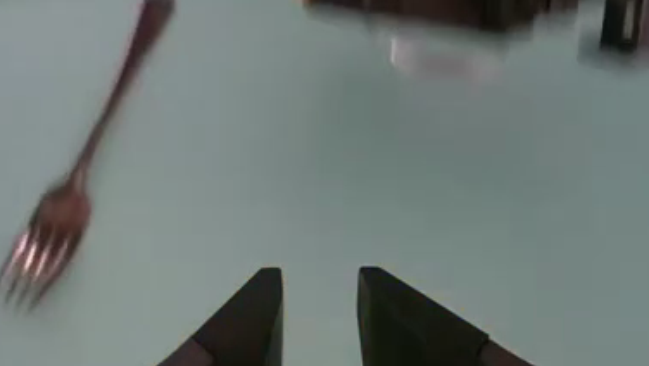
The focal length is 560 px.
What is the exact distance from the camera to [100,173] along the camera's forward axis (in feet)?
0.892

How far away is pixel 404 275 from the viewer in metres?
0.301

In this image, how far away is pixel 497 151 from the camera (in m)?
0.362

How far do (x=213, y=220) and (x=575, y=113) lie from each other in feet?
0.865

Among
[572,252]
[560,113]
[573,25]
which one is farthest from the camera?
[573,25]

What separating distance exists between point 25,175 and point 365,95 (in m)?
0.199

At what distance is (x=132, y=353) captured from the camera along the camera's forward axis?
23.9 cm

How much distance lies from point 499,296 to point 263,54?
0.194 meters

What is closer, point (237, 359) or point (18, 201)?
point (237, 359)

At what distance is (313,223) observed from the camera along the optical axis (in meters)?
0.298

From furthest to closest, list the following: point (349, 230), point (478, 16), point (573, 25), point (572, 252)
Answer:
1. point (573, 25)
2. point (572, 252)
3. point (349, 230)
4. point (478, 16)

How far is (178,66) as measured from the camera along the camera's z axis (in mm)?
315

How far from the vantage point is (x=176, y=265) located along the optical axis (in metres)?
0.264

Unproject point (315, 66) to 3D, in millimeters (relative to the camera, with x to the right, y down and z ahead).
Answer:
(-7, -72, 347)

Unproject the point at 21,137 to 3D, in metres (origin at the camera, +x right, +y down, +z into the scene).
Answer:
(-0.152, -0.023, 0.266)

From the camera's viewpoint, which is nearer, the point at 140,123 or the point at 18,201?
the point at 18,201

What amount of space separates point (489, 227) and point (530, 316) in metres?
0.054

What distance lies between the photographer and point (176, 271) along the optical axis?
26.2cm

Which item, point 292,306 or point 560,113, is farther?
point 560,113

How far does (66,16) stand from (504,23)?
23.4 centimetres

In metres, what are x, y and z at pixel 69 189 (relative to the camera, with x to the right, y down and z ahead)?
(-0.123, 0.003, 0.259)

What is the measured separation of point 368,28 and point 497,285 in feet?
0.596

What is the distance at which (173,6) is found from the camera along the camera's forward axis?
1.093ft
